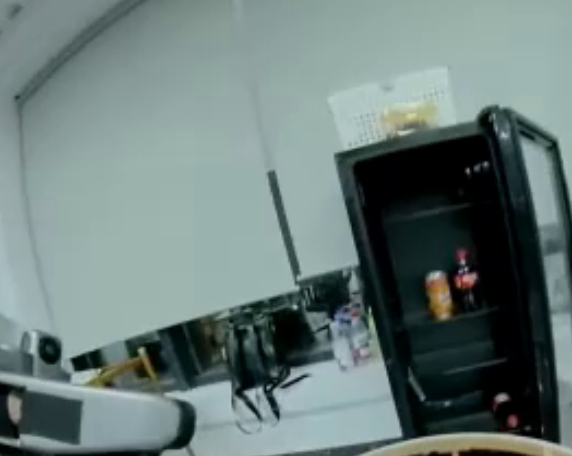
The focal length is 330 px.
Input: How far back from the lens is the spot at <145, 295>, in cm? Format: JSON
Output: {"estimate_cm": 176}
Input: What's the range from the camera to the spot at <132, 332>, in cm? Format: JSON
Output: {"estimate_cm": 180}
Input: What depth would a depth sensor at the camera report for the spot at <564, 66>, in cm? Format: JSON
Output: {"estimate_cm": 107}
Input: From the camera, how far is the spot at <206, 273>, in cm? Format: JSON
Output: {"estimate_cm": 162}
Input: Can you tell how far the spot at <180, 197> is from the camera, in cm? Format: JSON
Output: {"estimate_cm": 170}
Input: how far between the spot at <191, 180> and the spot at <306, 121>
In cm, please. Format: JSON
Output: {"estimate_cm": 60}
